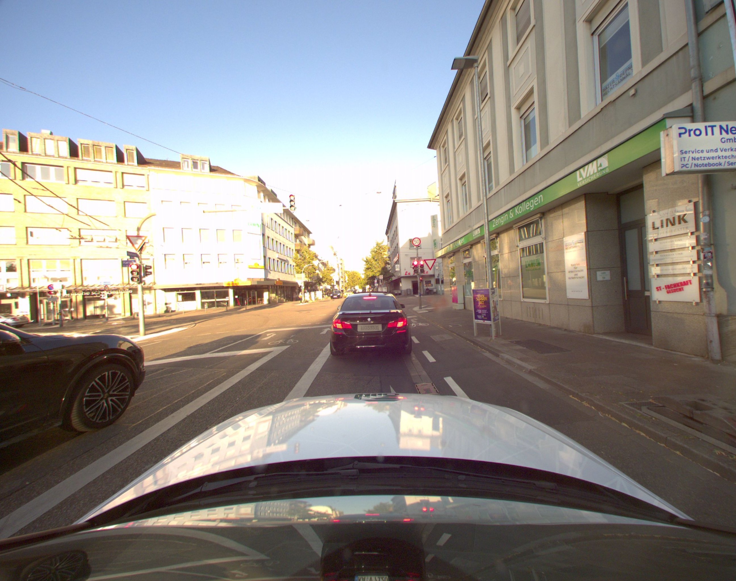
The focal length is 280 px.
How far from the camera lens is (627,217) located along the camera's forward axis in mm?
6142

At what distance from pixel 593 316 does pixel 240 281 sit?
1342 inches

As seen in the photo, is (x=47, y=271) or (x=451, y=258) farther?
(x=47, y=271)

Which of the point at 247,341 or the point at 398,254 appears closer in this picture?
the point at 247,341

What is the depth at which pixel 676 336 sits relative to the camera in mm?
4637

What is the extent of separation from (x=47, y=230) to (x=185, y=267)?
39.8ft

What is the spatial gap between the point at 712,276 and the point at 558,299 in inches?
135

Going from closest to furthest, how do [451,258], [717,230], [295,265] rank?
[717,230]
[451,258]
[295,265]

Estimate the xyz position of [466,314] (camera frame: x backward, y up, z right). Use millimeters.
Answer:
(-12659, -1144, 4286)

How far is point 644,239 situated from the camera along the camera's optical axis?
503cm

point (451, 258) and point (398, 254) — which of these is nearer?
point (451, 258)

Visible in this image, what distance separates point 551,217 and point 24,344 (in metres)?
9.88

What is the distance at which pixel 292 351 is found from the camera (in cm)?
708

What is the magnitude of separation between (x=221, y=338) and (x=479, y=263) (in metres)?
11.1

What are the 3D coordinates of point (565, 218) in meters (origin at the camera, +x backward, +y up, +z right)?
(-7.05, 1.78, 4.93)

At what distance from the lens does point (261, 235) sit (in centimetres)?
3711

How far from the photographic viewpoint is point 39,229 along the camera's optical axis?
2760 cm

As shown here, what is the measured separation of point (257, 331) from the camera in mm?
11184

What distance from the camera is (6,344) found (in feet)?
8.15

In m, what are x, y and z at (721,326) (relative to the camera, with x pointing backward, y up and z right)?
(-3.98, -0.54, 5.04)

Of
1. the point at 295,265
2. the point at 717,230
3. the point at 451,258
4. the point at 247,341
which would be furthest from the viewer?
the point at 295,265

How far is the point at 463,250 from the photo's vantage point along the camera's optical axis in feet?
47.8

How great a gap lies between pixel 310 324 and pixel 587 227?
1070 cm
